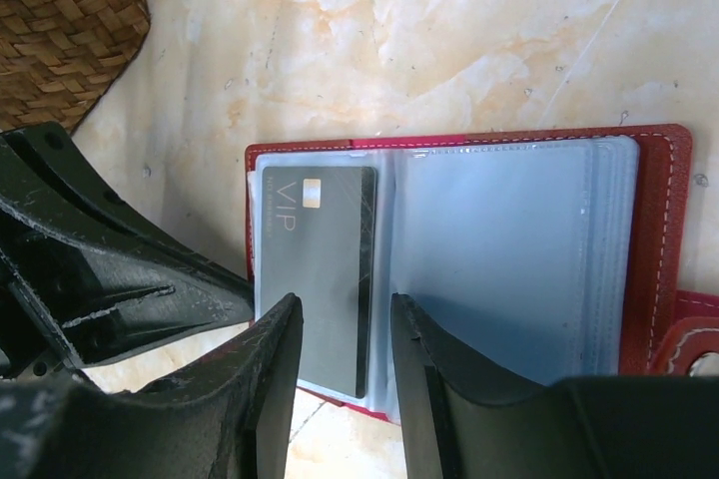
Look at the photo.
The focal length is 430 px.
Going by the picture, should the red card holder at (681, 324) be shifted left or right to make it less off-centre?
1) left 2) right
1) left
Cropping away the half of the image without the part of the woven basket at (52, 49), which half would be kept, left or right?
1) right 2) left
2) left
